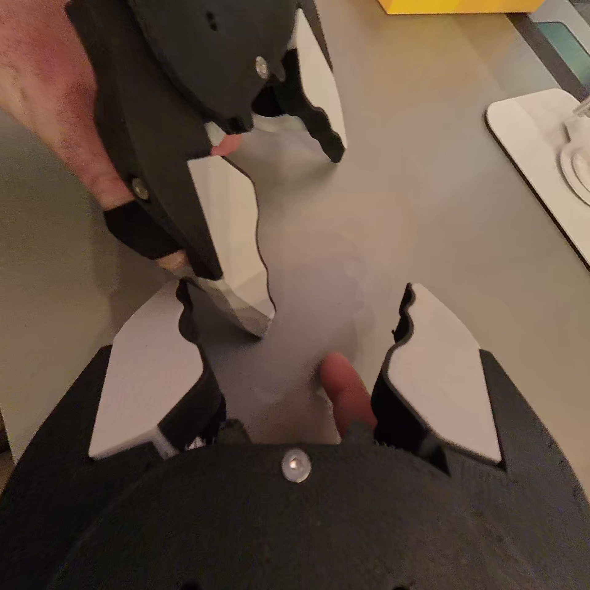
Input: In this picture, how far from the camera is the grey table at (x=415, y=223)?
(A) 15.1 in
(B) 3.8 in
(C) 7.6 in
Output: (C) 7.6 in
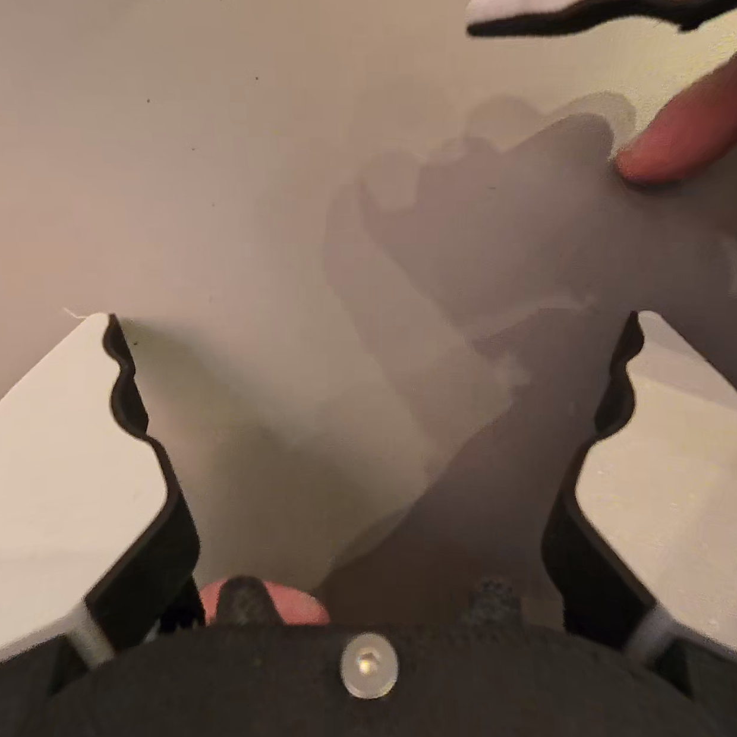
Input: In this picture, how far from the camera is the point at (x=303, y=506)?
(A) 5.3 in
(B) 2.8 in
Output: (A) 5.3 in
